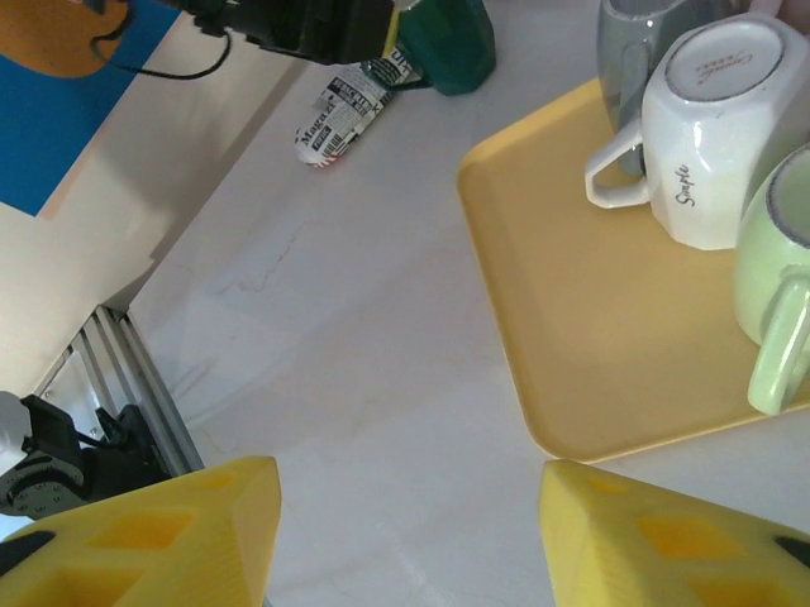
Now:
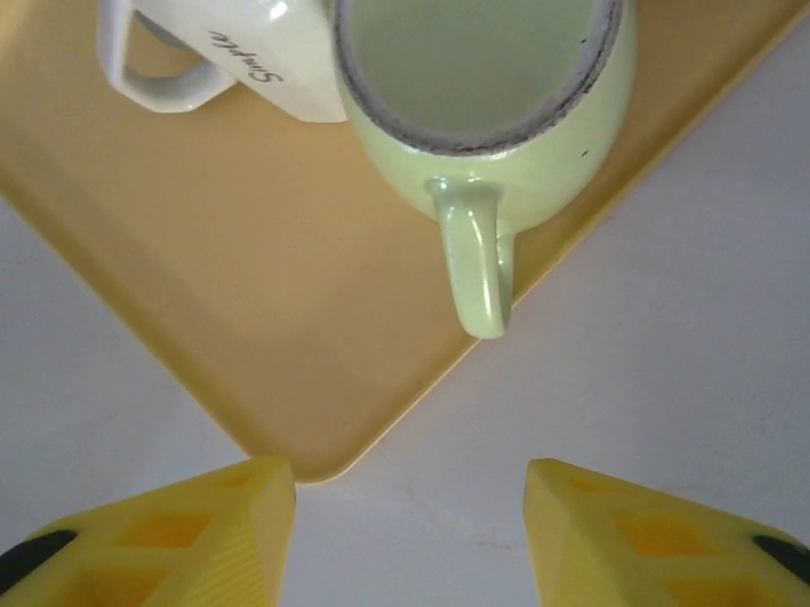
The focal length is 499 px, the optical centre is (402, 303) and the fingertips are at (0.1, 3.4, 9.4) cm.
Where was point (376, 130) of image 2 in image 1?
[771, 229]
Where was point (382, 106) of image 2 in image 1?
[782, 219]
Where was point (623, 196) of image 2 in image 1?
out of view
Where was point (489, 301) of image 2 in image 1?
[777, 382]
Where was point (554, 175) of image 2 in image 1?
out of view
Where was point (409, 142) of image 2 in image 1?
[792, 238]
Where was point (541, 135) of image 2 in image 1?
out of view
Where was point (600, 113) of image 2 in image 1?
out of view
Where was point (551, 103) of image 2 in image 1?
out of view
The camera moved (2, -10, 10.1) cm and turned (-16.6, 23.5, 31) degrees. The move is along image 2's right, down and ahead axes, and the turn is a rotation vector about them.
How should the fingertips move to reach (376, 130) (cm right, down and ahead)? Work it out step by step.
Same point in image 1: (771, 229)
Lens distortion: small
With the camera's turn undone = (771, 229) rotated by (16.6, -23.5, -31) degrees = (432, -25)
Disparity in y = -25 − 130 = -155 px
Pixels from centre = -25 − 303 = -328 px
Depth = (focal length × move down − pixels from centre × move ahead) / disparity = (499 × (-10) − (-328) × 10.1) / (-155) = (-4990 − (-3312.8)) / (-155) = -1677.2 / (-155) = 10.8 cm
Right of the camera = (x − centre x) × depth / focal length = (376 − 402) × 10.8 / 499 = -0.6 cm
Down from the camera = (y − centre y) × depth / focal length = (130 − 303) × 10.8 / 499 = -3.7 cm
Offset = (right, down, depth) − fingertips = (-0.6, -3.7, 10.8) − (0.1, 3.4, 9.4) = (-0.7, -7.1, 1.4) cm
Would closing now pinch that exact spot? no
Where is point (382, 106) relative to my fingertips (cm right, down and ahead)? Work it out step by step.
Same point in image 1: (782, 219)
Lens distortion: small
With the camera's turn undone = (782, 219) rotated by (16.6, -23.5, -31) degrees = (436, -38)
Disparity in y = -38 − 106 = -144 px
Pixels from centre = -38 − 303 = -341 px
Depth = (focal length × move down − pixels from centre × move ahead) / disparity = (499 × (-10) − (-341) × 10.1) / (-144) = (-4990 − (-3444.1)) / (-144) = -1545.9 / (-144) = 10.7 cm
Right of the camera = (x − centre x) × depth / focal length = (382 − 402) × 10.7 / 499 = -0.4 cm
Down from the camera = (y − centre y) × depth / focal length = (106 − 303) × 10.7 / 499 = -4.2 cm
Offset = (right, down, depth) − fingertips = (-0.4, -4.2, 10.7) − (0.1, 3.4, 9.4) = (-0.5, -7.6, 1.3) cm
Would closing now pinch that exact spot? no
